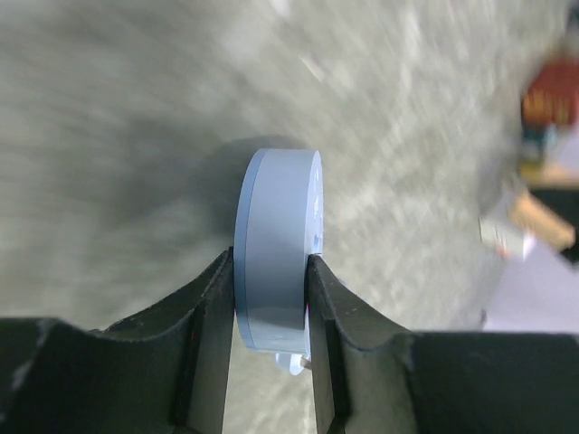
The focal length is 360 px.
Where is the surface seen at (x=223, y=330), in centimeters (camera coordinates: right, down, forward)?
(-2.1, 3.5, 11.3)

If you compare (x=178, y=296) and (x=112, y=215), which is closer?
(x=178, y=296)

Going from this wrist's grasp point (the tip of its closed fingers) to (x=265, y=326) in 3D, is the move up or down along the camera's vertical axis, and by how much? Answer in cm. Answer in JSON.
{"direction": "down", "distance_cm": 2.5}

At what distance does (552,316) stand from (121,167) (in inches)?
31.28

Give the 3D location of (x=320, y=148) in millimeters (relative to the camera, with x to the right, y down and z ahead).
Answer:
(21, -46, 229)

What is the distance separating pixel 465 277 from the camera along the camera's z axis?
542 millimetres

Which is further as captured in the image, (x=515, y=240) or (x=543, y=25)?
(x=515, y=240)

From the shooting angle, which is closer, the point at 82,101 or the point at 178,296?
the point at 178,296

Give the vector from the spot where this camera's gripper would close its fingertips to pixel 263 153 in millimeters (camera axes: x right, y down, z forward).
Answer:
(-5, -46, 4)

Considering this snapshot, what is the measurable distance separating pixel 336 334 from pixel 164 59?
0.14 meters

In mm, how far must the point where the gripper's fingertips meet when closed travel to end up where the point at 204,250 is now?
69

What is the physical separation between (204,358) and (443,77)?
0.939 feet

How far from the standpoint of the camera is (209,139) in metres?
0.18

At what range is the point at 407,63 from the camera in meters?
0.25

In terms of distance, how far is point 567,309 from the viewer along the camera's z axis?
64.2cm

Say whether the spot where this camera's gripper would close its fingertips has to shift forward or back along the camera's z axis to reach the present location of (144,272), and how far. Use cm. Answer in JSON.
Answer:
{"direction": "forward", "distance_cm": 3.6}

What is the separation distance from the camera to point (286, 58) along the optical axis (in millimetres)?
186

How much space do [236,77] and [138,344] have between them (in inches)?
5.95

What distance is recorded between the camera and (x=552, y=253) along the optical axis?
25.37 inches

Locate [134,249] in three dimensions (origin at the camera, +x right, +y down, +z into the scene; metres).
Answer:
(-0.077, 0.015, 0.176)

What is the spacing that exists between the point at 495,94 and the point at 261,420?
15.47 inches

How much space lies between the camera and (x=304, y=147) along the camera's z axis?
0.722 feet

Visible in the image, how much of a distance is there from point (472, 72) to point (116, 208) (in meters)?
0.31

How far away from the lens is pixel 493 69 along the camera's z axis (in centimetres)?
32.8

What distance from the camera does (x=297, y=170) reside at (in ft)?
0.47

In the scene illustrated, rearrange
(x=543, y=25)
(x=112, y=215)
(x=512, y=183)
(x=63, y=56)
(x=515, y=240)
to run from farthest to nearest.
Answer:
(x=512, y=183) > (x=515, y=240) > (x=543, y=25) > (x=112, y=215) > (x=63, y=56)

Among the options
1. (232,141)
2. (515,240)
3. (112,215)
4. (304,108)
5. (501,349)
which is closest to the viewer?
(501,349)
